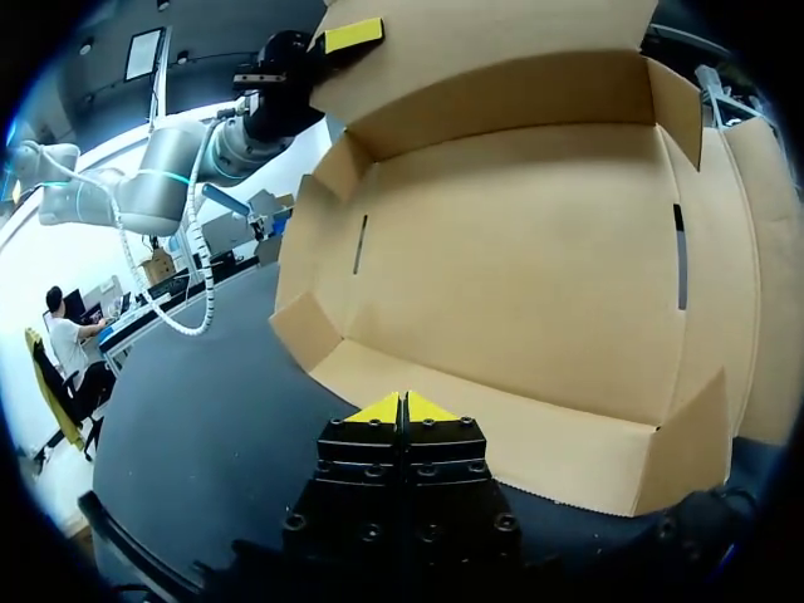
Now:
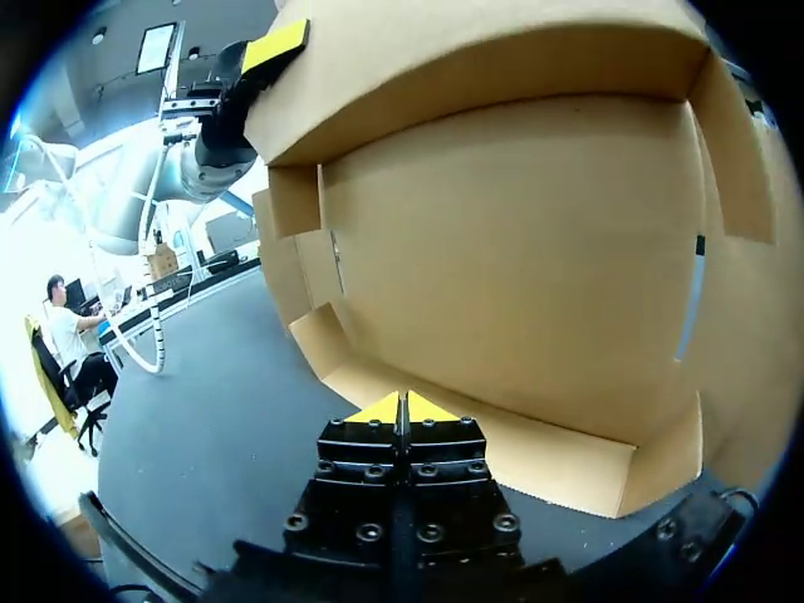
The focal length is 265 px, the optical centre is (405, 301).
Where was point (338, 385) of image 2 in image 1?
[327, 377]
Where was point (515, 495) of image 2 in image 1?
[517, 494]
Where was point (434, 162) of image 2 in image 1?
moved
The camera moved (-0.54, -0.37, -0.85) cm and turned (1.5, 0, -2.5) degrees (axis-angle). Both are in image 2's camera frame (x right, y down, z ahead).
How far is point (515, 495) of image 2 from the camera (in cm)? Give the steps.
In image 1: (517, 494)
Lens distortion: too large to triangulate
Depth by eye ≈ 7.6 cm
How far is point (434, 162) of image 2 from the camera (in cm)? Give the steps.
In image 1: it moved, so can't triangulate
Depth by eye ≈ 10.0 cm
